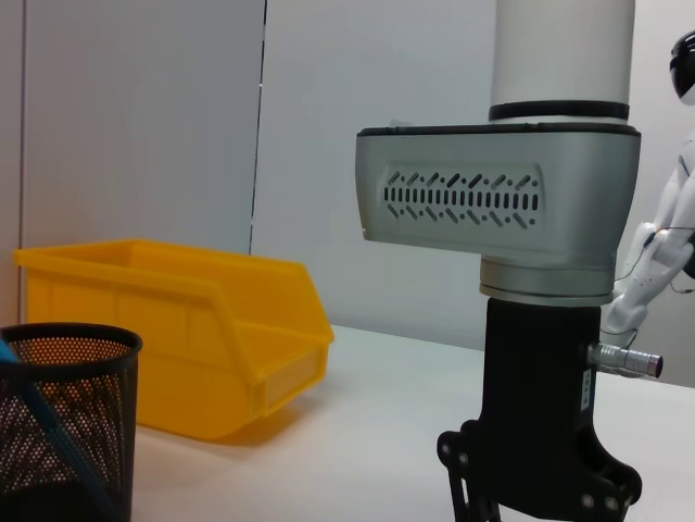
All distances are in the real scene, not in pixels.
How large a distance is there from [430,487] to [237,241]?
20.07 inches

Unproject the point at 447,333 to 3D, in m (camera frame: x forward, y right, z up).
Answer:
(0.846, 0.137, -0.089)

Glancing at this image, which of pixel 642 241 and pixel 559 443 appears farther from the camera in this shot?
pixel 642 241

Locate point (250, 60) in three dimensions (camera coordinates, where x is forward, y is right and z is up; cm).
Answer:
(84.3, -11.4, 25.8)

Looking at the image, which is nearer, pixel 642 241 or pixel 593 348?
pixel 593 348

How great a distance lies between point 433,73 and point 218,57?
0.258 m

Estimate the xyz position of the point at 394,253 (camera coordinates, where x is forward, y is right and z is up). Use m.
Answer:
(0.852, 0.070, 0.013)

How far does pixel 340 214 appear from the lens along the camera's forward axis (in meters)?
0.867

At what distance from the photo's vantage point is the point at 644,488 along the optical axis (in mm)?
469

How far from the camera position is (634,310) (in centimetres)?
175.7

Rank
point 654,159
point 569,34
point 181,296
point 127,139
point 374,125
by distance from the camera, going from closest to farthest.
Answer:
point 569,34
point 181,296
point 127,139
point 374,125
point 654,159

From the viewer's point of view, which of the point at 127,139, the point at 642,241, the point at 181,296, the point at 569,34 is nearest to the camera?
the point at 569,34

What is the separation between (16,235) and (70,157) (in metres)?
0.084

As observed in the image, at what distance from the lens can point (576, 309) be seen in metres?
0.249

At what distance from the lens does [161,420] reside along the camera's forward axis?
491mm

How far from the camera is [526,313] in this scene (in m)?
0.254

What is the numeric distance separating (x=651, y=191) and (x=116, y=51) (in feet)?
6.428

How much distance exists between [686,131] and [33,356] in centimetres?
217.7

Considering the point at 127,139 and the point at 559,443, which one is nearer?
the point at 559,443

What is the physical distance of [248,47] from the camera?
0.832 metres

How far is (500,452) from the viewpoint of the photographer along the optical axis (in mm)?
271

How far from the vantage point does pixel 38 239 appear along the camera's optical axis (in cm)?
55.9

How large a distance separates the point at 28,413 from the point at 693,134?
6.104 ft
